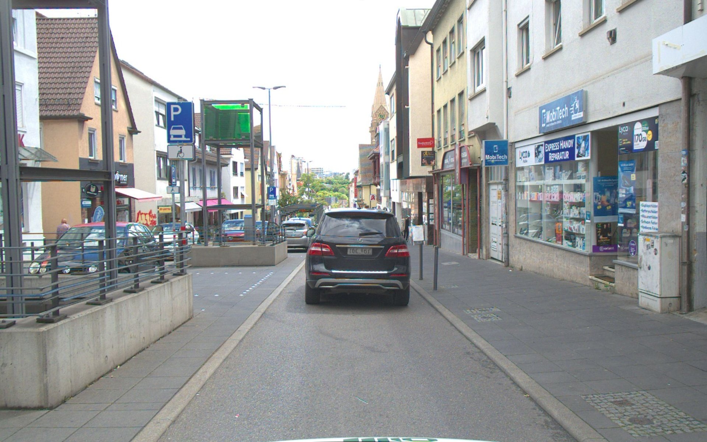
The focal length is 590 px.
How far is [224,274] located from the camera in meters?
16.7

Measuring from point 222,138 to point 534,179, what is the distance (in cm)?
1096

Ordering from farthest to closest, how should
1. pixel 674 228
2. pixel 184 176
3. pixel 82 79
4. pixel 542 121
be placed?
pixel 184 176 → pixel 82 79 → pixel 542 121 → pixel 674 228

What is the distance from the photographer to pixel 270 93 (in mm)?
31690

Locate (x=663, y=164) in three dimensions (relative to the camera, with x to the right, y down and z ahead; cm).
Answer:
(459, -77, 899)

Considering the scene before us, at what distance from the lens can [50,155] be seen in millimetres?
24191

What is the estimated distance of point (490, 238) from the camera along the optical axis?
19577mm

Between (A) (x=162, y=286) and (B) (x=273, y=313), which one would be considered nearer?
(A) (x=162, y=286)

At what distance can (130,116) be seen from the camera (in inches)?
1367

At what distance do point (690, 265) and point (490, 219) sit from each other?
1147 cm

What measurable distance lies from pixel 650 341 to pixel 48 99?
2875cm

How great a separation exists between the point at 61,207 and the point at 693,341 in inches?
1101

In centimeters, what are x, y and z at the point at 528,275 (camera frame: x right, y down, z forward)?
(413, 134, 1448)

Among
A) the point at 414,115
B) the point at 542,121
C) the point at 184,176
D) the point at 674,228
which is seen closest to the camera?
the point at 674,228

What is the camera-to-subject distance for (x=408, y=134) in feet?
110

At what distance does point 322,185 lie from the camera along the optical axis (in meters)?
70.8

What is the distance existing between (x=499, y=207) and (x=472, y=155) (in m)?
3.49

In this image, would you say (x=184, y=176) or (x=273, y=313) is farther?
(x=184, y=176)

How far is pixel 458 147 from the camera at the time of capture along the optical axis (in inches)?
876

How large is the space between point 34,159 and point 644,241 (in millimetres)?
23001

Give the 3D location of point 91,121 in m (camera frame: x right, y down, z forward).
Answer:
(-13.19, -4.49, 29.25)

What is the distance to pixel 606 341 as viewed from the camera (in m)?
7.08

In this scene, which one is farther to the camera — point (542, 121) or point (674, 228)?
point (542, 121)
